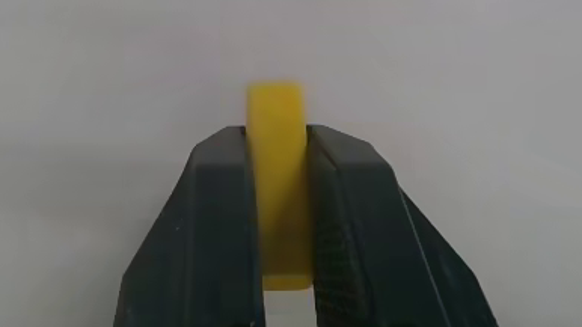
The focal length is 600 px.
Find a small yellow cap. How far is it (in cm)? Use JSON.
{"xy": [278, 172], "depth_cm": 8.8}
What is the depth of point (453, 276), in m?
0.065
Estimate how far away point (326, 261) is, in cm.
7.5
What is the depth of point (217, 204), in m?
0.071
